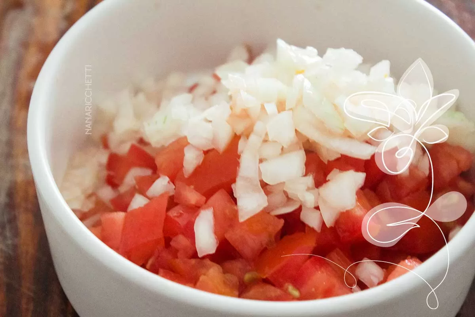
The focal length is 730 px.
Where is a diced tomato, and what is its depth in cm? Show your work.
Pixel: (144, 230)
Edge pixels: (130, 259), (164, 193)
Span in pixels = √((164 - 130)² + (259 - 193)²) = 74 px
Actual span ≈ 1.8 cm
Depth = focal length · actual span / span in pixels = 730 · 1.8 / 74 = 17.8 cm
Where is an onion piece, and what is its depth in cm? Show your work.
Pixel: (251, 177)
Edge pixels: (246, 219), (257, 121)
Span in pixels = √((257 - 246)² + (219 - 121)²) = 99 px
Actual span ≈ 2.5 cm
Depth = focal length · actual span / span in pixels = 730 · 2.5 / 99 = 18.4 cm
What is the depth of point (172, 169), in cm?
19.3
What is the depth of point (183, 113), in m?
0.207
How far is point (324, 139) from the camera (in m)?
0.181
